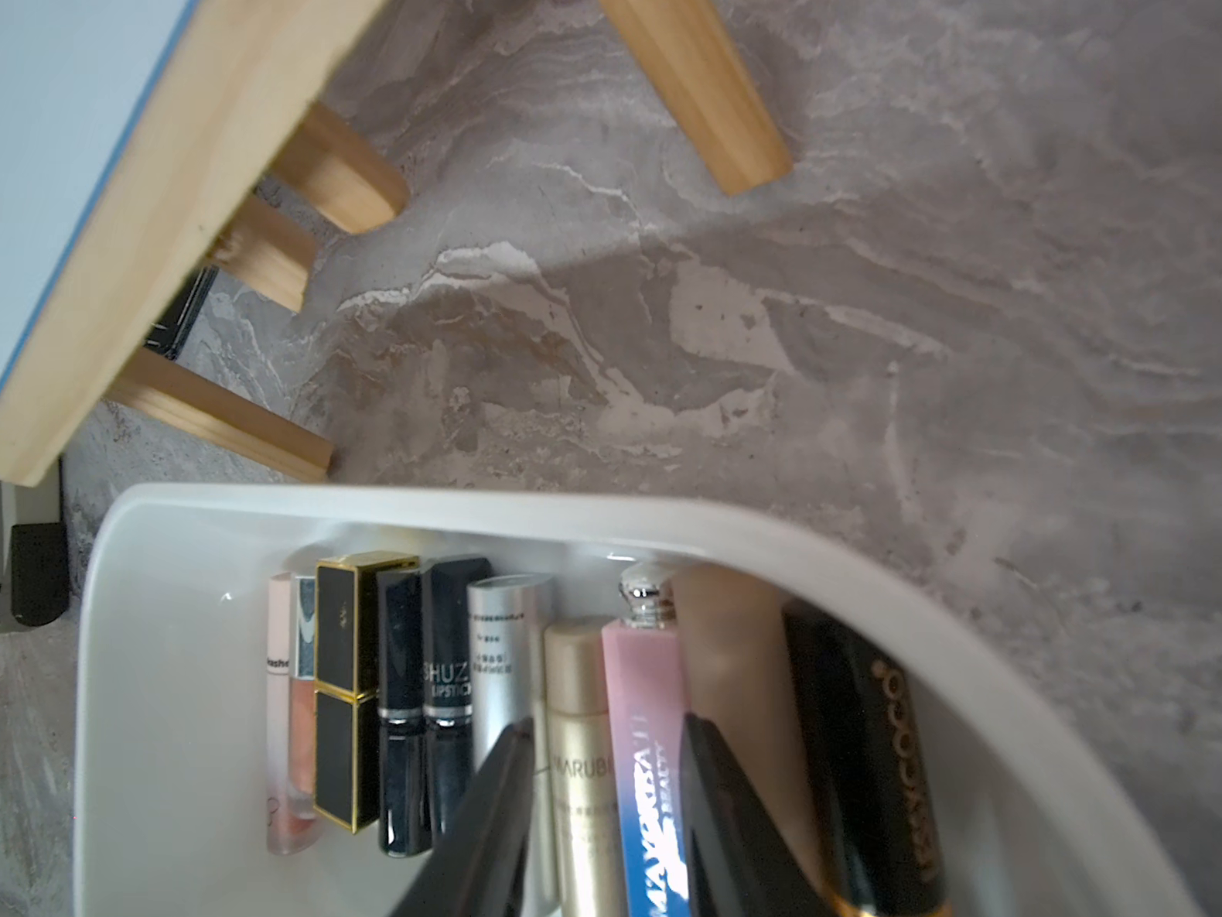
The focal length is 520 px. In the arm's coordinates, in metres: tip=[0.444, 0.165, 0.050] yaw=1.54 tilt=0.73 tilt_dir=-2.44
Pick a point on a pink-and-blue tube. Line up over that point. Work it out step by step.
Pink-and-blue tube: at (639, 691)
Where the gripper would land: (668, 732)
Error right in the picture ≈ -0.006 m
Error up in the picture ≈ 0.007 m
Picture right, in the arm's axes = (cos(yaw), sin(yaw)) = (cos(1.54), sin(1.54)) = (0.031, 1.000)
Picture up, in the arm's axes = (-sin(yaw), cos(yaw)) = (-1.000, 0.031)
Move = error right × picture right + error up × picture up = -0.006 × (0.031, 1.000) + 0.007 × (-1.000, 0.031) = (-0.007, -0.006) m
New position = tip + move = (0.444, 0.165) + (-0.007, -0.006) = (0.437, 0.159) m
Length of the move = √((-0.007)² + (-0.006)²) = 0.009 m
Lined up before the move (within 0.02 m)? 0.009 < 0.02, so yes
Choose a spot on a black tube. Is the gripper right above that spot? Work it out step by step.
Black tube: at (872, 723)
Where the gripper would land: (668, 732)
Error right in the picture ≈ 0.038 m
Error up in the picture ≈ 0.008 m
Picture right, in the arm's axes = (cos(yaw), sin(yaw)) = (cos(1.54), sin(1.54)) = (0.031, 1.000)
Picture up, in the arm's axes = (-sin(yaw), cos(yaw)) = (-1.000, 0.031)
Move = error right × picture right + error up × picture up = 0.038 × (0.031, 1.000) + 0.008 × (-1.000, 0.031) = (-0.007, 0.038) m
New position = tip + move = (0.444, 0.165) + (-0.007, 0.038) = (0.437, 0.203) m
Length of the move = √((-0.007)² + 0.038²) = 0.039 m
Lined up (within 0.02 m)? 0.039 ≥ 0.02, so no
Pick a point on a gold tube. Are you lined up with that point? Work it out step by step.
Gold tube: at (580, 707)
Where the gripper would land: (668, 732)
Error right in the picture ≈ -0.022 m
Error up in the picture ≈ -0.001 m
Picture right, in the arm's axes = (cos(yaw), sin(yaw)) = (cos(1.54), sin(1.54)) = (0.031, 1.000)
Picture up, in the arm's axes = (-sin(yaw), cos(yaw)) = (-1.000, 0.031)
Move = error right × picture right + error up × picture up = -0.022 × (0.031, 1.000) + (-0.001) × (-1.000, 0.031) = (0.000, -0.022) m
New position = tip + move = (0.444, 0.165) + (0.000, -0.022) = (0.444, 0.143) m
Length of the move = √(0.000² + (-0.022)²) = 0.022 m
Lined up (within 0.02 m)? 0.022 ≥ 0.02, so no
